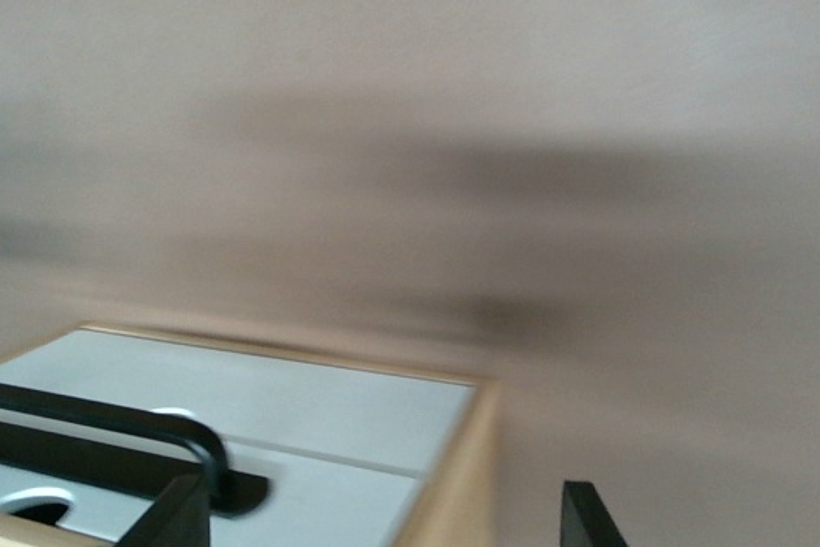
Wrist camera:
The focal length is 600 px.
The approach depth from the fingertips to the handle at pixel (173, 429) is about 10.8 cm.
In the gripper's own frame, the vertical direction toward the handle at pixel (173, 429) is down.
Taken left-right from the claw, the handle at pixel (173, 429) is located 10.6 cm to the left.
